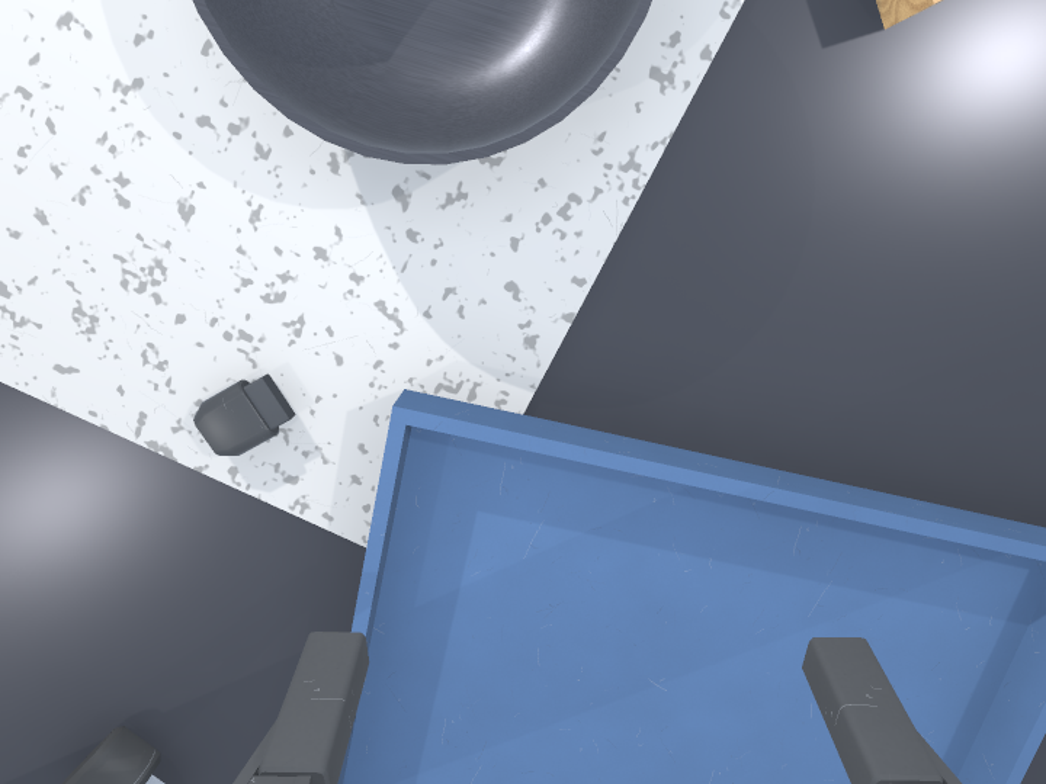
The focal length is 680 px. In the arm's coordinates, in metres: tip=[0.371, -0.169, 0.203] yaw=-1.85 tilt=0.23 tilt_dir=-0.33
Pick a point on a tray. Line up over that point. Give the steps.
Tray: pixel (669, 613)
Going straight down, the gripper lands at: (556, 442)
Error right in the picture ≈ 0.048 m
Error up in the picture ≈ -0.079 m
Picture right, in the arm's axes = (cos(yaw), sin(yaw)) = (cos(-1.85), sin(-1.85)) = (-0.276, -0.961)
Picture up, in the arm's axes = (-sin(yaw), cos(yaw)) = (0.961, -0.276)
Move = error right × picture right + error up × picture up = 0.048 × (-0.276, -0.961) + (-0.079) × (0.961, -0.276) = (-0.089, -0.024) m
Target = tip + move = (0.371, -0.169) + (-0.089, -0.024) = (0.282, -0.193) m
Length of the move = √((-0.089)² + (-0.024)²) = 0.092 m
Lined up to begin with (within 0.02 m)? 0.092 ≥ 0.02, so no
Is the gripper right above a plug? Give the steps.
Plug: pixel (243, 415)
Going straight down, the gripper lands at: (556, 442)
Error right in the picture ≈ -0.113 m
Error up in the picture ≈ 0.006 m
Picture right, in the arm's axes = (cos(yaw), sin(yaw)) = (cos(-1.85), sin(-1.85)) = (-0.276, -0.961)
Picture up, in the arm's axes = (-sin(yaw), cos(yaw)) = (0.961, -0.276)
Move = error right × picture right + error up × picture up = -0.113 × (-0.276, -0.961) + 0.006 × (0.961, -0.276) = (0.037, 0.107) m
Target = tip + move = (0.371, -0.169) + (0.037, 0.107) = (0.408, -0.062) m
Length of the move = √(0.037² + 0.107²) = 0.113 m
Lined up (within 0.02 m)? 0.113 ≥ 0.02, so no
